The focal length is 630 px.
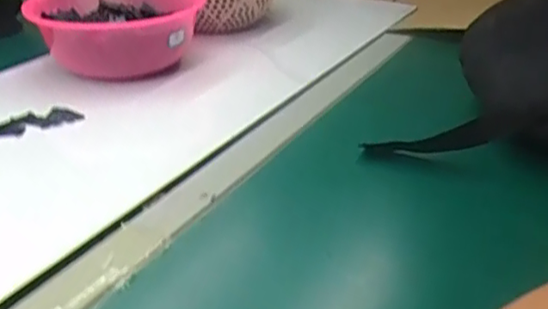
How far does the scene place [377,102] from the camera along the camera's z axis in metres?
0.636

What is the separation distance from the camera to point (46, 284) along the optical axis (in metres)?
0.419

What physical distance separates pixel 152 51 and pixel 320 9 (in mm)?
482

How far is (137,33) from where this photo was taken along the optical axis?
65.8 cm

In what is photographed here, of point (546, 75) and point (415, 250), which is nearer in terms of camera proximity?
point (546, 75)

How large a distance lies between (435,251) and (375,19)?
0.549m

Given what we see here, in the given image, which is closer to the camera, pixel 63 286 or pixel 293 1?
pixel 63 286

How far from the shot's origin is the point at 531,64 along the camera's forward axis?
527 mm

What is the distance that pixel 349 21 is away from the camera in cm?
107.9

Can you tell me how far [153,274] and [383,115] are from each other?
0.318 m

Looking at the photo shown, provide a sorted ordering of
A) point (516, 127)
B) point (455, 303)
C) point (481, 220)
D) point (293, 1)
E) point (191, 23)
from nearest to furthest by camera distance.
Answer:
point (516, 127) → point (481, 220) → point (455, 303) → point (191, 23) → point (293, 1)

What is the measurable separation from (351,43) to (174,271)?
79.8cm

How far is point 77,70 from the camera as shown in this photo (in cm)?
68.2

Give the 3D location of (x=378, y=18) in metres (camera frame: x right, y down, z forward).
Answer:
(0.175, -0.227, 1.036)

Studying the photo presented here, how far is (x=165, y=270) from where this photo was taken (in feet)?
1.362

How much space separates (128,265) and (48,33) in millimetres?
340

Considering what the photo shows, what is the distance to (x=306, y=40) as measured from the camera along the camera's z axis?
3.872ft

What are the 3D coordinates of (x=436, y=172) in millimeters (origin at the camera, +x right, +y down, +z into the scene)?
(143, 16, 544)

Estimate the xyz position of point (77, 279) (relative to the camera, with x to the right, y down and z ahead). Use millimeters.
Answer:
(-125, 80, 418)

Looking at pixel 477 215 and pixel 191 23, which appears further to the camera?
pixel 191 23

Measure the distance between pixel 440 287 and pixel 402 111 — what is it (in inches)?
7.09

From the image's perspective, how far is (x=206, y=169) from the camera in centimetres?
52.9

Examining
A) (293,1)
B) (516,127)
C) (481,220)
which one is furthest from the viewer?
(293,1)
